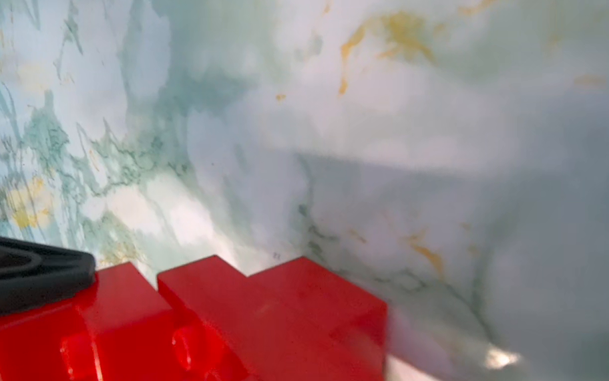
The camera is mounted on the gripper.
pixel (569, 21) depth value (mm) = 75
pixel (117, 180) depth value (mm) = 200
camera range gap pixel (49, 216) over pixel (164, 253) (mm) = 115
